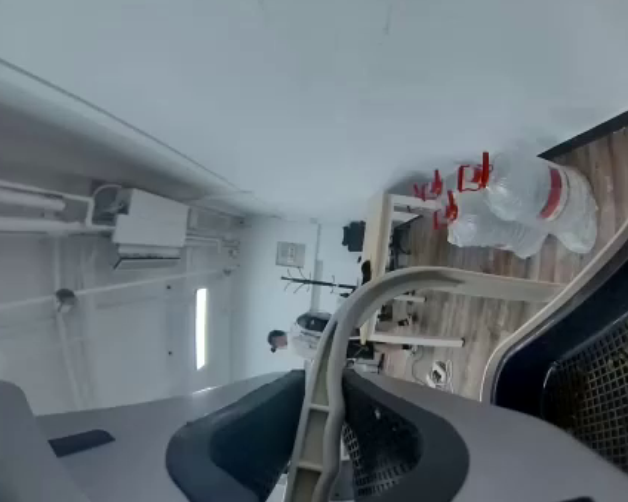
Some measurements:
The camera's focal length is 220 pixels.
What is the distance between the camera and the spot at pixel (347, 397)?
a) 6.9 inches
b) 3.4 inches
b
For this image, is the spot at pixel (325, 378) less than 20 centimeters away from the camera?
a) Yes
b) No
a
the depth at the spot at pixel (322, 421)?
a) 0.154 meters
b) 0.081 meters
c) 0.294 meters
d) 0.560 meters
b
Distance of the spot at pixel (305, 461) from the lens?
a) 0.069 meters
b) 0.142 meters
a
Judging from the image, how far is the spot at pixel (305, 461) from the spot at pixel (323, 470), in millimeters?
8 millimeters
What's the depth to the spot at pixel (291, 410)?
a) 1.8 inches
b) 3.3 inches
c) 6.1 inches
b
